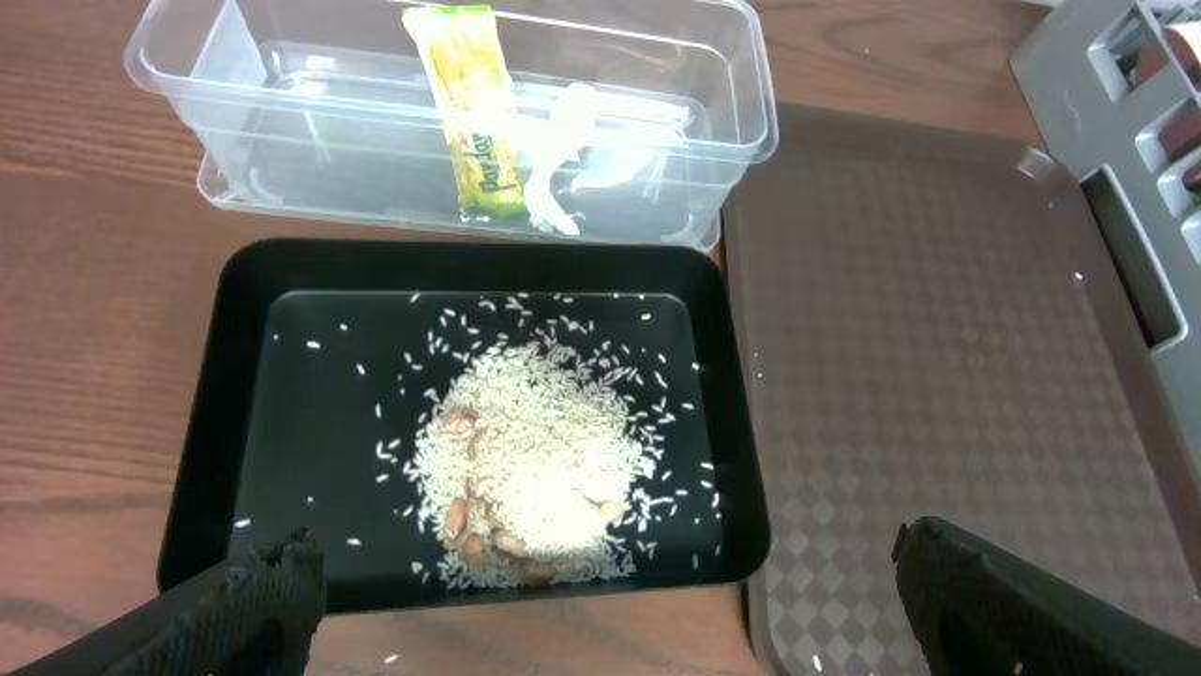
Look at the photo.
For my lab report, what is the width of the black tray at (286, 430)? Roughly is fine. Don't use digits. Nineteen centimetres.
If you measured the black tray at (286, 430) with a tape, what would you get along its longest side? Roughly is fine. Don't use digits. Twenty-eight centimetres.
Depth estimate for the black tray at (286, 430), please. Roughly is fine. Don't use digits. Thirty-two centimetres.
